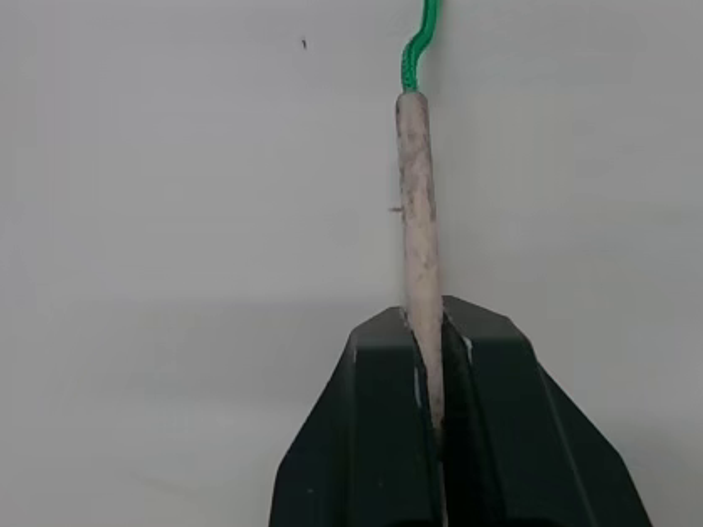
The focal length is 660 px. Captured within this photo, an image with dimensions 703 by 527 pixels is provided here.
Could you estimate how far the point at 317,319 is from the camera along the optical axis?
105mm

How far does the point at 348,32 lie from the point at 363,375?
8.3 cm

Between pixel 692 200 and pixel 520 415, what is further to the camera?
pixel 692 200

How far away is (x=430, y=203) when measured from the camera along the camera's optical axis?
10.2 cm

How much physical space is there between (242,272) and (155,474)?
0.114ft

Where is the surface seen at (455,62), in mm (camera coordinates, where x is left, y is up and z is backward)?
(-20, 39, -127)

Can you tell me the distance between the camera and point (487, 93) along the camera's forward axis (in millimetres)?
124

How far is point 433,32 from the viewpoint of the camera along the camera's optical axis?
0.130m

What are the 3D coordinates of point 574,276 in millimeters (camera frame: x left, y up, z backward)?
(-37, -2, -108)

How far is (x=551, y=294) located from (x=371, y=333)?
0.124ft

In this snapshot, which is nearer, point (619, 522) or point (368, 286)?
point (619, 522)

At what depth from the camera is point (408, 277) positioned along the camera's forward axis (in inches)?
3.91

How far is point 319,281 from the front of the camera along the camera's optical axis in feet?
0.355

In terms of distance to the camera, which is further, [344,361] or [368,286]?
[368,286]

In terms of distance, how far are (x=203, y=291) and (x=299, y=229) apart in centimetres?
1.9

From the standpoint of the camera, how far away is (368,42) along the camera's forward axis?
130mm

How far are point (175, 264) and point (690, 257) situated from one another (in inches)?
3.55

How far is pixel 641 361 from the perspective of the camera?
103mm

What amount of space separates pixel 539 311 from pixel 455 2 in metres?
0.069

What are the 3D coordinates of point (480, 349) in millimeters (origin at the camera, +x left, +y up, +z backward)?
(-15, -10, -75)

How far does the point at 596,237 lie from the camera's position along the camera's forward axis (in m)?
0.113
